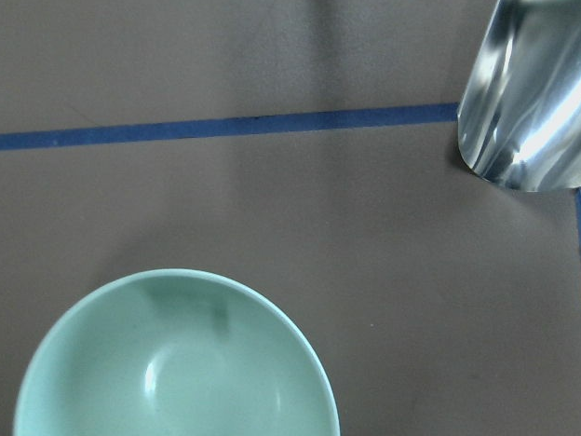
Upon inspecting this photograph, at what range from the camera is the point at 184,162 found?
0.242m

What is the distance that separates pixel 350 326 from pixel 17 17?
267 millimetres

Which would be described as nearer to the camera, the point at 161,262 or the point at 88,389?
the point at 88,389

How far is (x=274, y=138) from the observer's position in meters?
0.239

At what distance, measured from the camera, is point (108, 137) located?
24.7cm

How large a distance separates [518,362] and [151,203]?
0.698 feet

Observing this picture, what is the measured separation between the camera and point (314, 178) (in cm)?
23.6

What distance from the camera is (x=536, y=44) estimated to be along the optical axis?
20.9 centimetres

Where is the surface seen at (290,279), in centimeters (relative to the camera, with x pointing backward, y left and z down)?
(-23.3, 0.0, 3.3)

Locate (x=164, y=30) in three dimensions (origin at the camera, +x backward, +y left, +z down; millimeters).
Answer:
(-249, 73, -109)

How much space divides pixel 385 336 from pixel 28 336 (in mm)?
199

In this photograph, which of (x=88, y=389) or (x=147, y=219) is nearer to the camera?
(x=88, y=389)

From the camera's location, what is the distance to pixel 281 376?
21.8cm

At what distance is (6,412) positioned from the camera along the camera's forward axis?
241mm

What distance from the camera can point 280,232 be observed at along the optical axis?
0.771ft

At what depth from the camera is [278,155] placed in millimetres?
238

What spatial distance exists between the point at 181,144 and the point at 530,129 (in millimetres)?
183

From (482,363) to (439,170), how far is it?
10.3 centimetres

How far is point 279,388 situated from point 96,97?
19.3 centimetres

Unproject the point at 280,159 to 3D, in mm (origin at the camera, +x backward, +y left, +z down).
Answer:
(-238, 5, -32)
